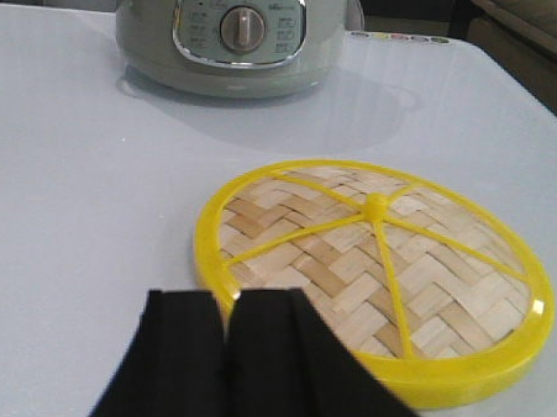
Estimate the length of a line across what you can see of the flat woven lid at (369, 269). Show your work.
Actual span ≈ 21.7 cm
Opposite edges: (212, 196), (540, 349)
Span in the image = sqrt((540 - 212)^2 + (349 - 196)^2) = 362 px
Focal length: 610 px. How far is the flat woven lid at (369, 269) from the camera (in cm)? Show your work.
Depth = focal length * actual span / span in the image = 610 * 21.7 / 362 = 36.6 cm
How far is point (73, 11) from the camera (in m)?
0.846
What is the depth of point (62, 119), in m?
0.556
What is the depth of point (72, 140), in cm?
52.2
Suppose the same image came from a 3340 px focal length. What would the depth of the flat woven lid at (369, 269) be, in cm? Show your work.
Depth = focal length * actual span / span in the image = 3340 * 21.7 / 362 = 200.2 cm
